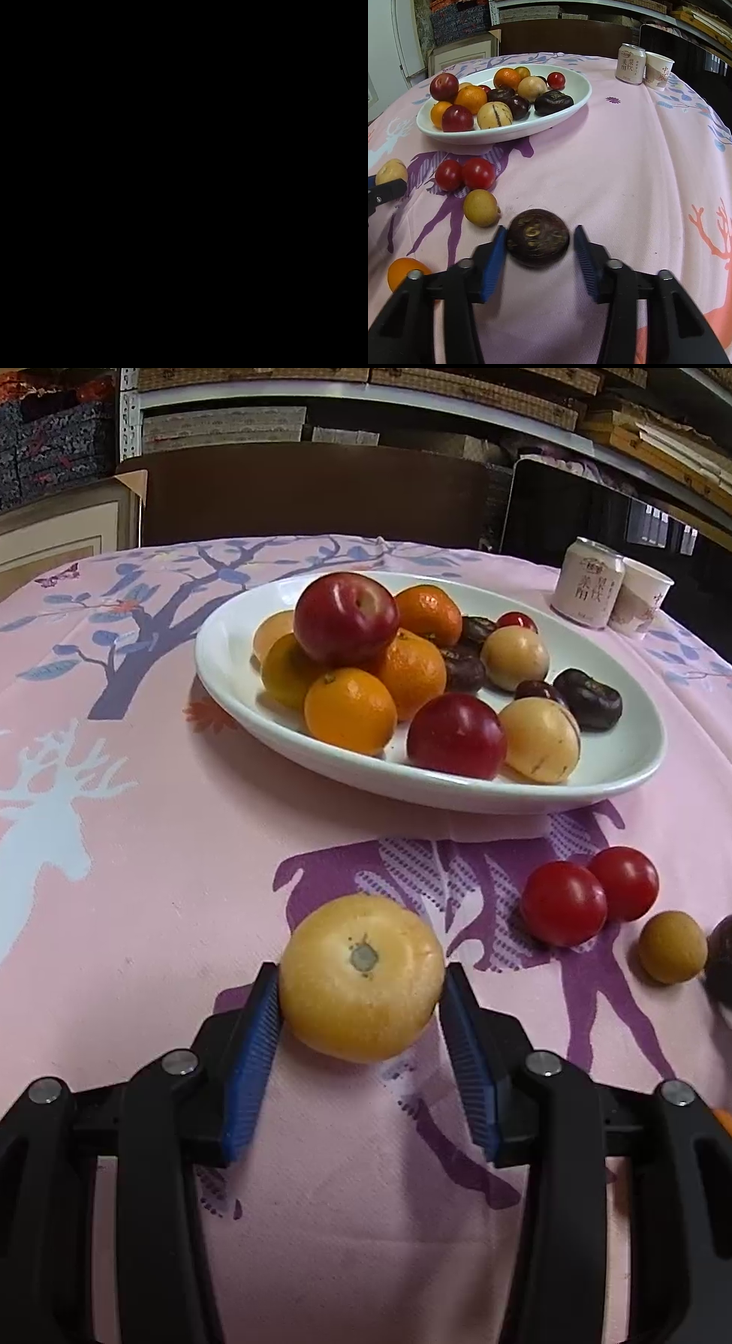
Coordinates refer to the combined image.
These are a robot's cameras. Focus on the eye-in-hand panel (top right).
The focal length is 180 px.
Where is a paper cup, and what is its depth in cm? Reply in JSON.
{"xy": [658, 71], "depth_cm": 26.9}
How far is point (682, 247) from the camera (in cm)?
10.2
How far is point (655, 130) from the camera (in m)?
0.200
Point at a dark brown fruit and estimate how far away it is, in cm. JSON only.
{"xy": [538, 236], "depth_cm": 10.3}
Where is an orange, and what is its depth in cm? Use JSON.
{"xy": [400, 273], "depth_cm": 8.0}
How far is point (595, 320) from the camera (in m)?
0.085
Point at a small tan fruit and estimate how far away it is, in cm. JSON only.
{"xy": [481, 208], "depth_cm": 12.1}
